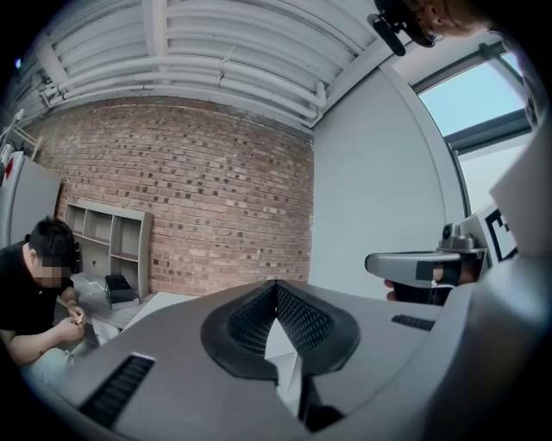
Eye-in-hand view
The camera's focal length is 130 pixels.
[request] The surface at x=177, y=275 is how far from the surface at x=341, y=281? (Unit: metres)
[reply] 1.255 metres
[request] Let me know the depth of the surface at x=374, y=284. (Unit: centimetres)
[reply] 69.6 centimetres or so.
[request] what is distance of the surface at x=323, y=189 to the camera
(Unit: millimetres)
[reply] 1241 millimetres, roughly.
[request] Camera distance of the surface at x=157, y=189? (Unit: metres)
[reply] 0.772 metres or so.
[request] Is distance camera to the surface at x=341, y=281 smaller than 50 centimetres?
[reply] no
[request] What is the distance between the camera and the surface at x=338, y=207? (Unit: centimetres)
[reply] About 107.3 centimetres from the camera.
